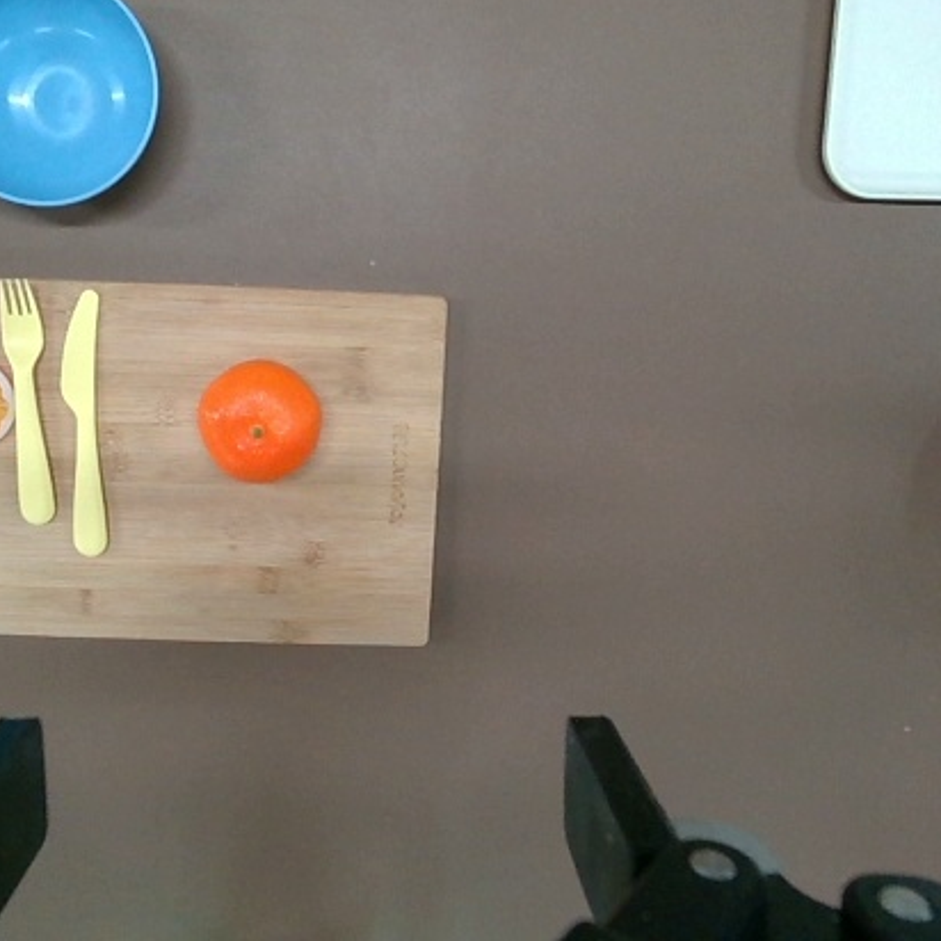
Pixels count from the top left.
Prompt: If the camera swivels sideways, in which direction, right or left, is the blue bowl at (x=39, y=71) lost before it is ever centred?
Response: right

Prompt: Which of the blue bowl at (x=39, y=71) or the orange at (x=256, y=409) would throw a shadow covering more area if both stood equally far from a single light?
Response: the blue bowl

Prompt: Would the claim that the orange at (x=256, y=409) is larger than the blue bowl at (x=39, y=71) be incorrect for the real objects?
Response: yes

